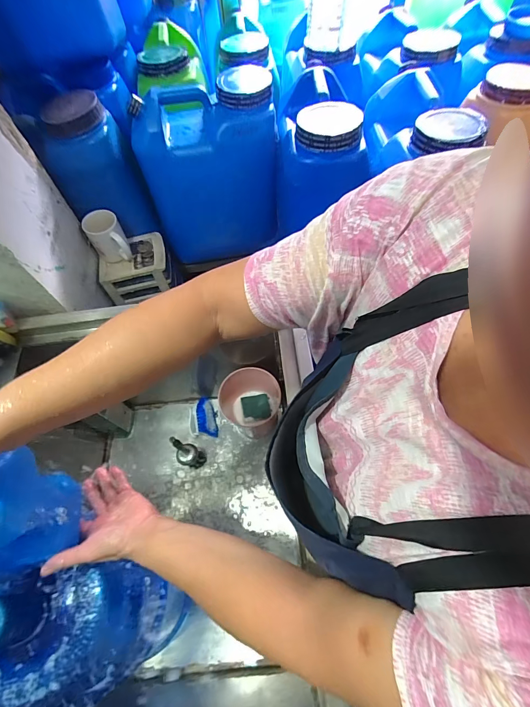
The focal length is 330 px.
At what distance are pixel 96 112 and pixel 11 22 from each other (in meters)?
0.258

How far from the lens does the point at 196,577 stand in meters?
0.350

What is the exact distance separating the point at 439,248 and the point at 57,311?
707 millimetres

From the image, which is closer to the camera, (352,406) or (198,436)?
(352,406)

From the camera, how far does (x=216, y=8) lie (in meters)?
1.133

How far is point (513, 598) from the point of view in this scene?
0.538ft

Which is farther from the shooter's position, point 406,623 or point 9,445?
point 9,445

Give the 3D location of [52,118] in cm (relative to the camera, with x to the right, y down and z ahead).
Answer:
(-43.5, -48.0, 68.2)

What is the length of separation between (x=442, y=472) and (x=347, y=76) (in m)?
0.969

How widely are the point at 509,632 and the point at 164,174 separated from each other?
0.881m

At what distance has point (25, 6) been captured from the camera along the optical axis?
2.199 ft

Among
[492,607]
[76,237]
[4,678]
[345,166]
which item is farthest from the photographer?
[76,237]

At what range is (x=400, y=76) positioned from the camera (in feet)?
2.329

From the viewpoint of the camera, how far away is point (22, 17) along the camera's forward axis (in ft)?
2.258

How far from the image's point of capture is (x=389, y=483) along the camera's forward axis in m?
0.238

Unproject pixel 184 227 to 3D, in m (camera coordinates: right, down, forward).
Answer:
(-0.213, -0.333, 0.884)

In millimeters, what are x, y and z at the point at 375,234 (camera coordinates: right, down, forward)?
(82, -88, 247)

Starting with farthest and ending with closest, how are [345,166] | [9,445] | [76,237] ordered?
[76,237]
[345,166]
[9,445]

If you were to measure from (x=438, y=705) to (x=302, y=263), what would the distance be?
294mm

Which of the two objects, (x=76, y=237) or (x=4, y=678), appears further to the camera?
(x=76, y=237)

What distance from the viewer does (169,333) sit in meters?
0.319

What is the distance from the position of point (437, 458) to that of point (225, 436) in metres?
0.775

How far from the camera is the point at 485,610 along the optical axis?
0.171 meters
